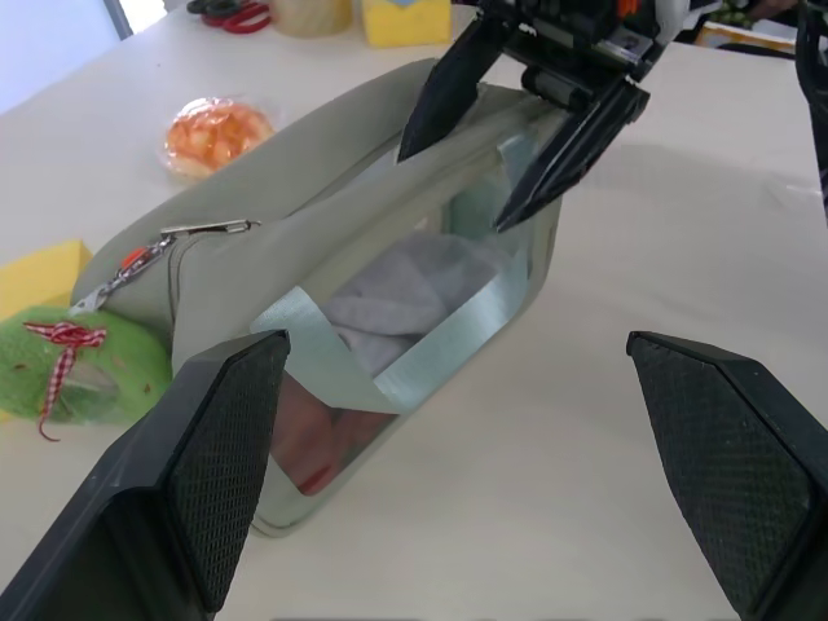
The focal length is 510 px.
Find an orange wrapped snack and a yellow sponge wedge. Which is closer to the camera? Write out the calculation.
Orange wrapped snack: pixel (212, 133), depth ≈ 42.5 cm
Yellow sponge wedge: pixel (38, 276), depth ≈ 31.3 cm
Compare the depths: 31.3 < 42.5
Answer: yellow sponge wedge
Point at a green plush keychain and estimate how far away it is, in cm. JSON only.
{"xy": [80, 365], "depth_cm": 18.7}
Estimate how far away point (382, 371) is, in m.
0.254
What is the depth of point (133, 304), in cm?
18.8
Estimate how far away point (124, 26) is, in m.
0.820
